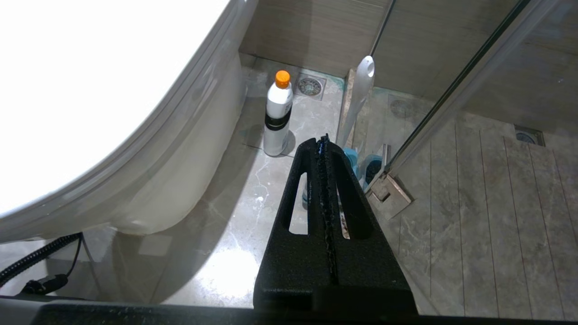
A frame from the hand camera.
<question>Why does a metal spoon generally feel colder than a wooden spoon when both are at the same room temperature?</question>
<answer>Metal conducts heat away from the hand more quickly than wood does.</answer>
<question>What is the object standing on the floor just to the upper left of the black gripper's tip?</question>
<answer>A white bottle with an orange cap</answer>
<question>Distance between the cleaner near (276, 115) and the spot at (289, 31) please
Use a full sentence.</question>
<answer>The straight-line distance between the cleaner near (276, 115) and the spot at (289, 31) is 355 millimetres.</answer>
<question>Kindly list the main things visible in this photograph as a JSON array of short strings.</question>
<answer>["white curved bathroom fixture", "white bottle with orange cap", "floor drain", "white-handled object", "glass partition", "tiled floor", "black coiled cord", "black gripper"]</answer>
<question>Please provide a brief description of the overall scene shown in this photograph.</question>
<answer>The photograph looks down at a tiled bathroom floor, with a large, glossy white curved fixture on the left and a glass partition on the right. A white bottle with an orange cap stands on the floor near a drain, and a black gripper extends into the view from the bottom.</answer>
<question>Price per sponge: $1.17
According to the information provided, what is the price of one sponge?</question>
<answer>$1.17</answer>
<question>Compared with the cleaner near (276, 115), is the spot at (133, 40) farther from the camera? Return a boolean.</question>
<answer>false</answer>
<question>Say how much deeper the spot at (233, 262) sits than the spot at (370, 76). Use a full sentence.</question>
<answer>The depth gap between the spot at (370, 76) and the farther spot at (233, 262) is 252 millimetres.</answer>
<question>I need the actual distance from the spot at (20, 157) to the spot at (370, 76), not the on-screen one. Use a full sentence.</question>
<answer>The distance of the spot at (20, 157) from the spot at (370, 76) is about 428 millimetres.</answer>
